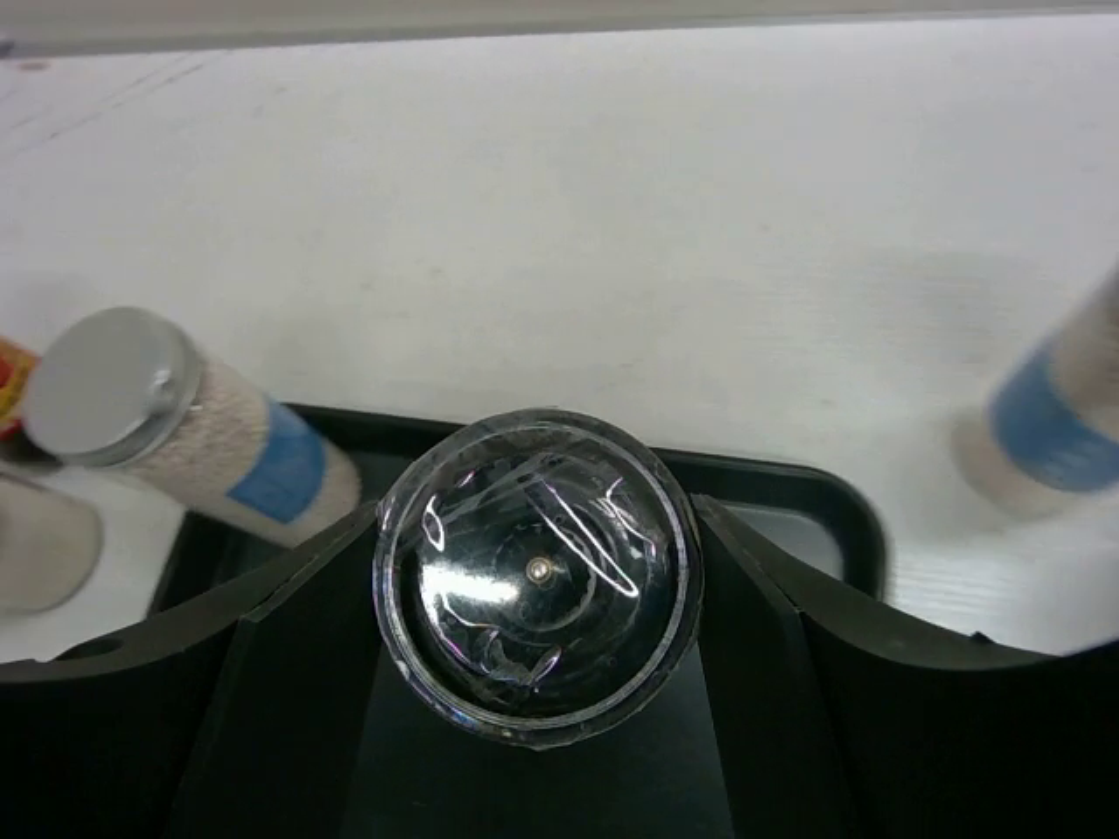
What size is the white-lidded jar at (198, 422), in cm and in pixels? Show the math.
Physical span ≈ 15.2 cm
Endpoints: (41, 361), (359, 484)
Span in the image = sqrt((359 - 41)^2 + (484 - 361)^2) = 341 px
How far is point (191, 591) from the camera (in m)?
0.35
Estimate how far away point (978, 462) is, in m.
0.31
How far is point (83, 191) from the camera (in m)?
0.50
